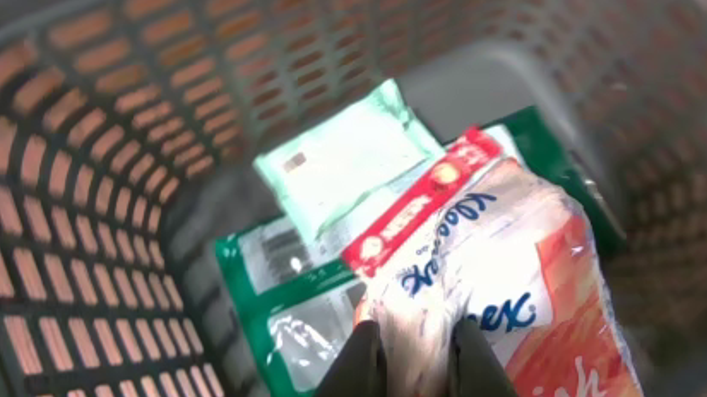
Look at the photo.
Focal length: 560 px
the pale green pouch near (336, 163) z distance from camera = 44.7 cm
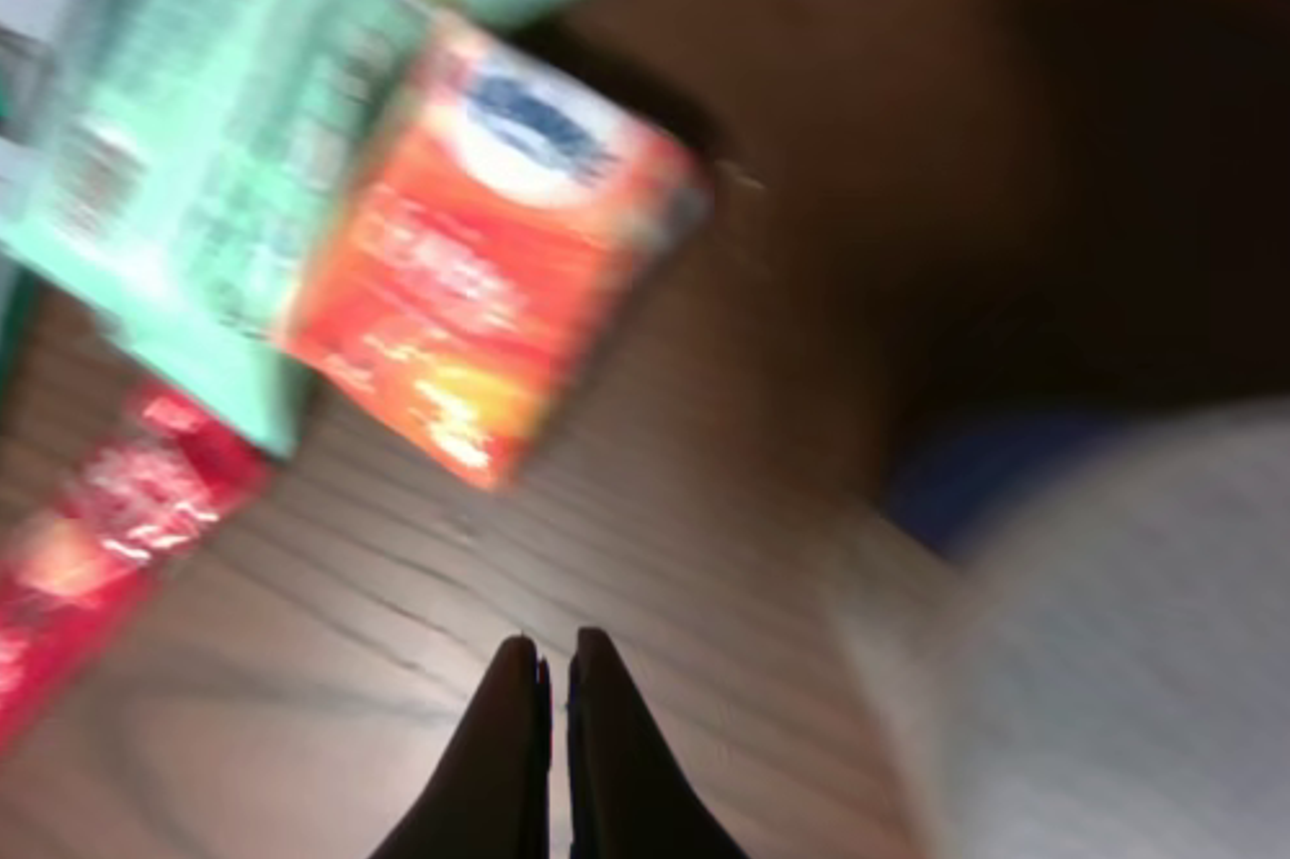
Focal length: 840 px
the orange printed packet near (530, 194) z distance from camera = 15.1 cm
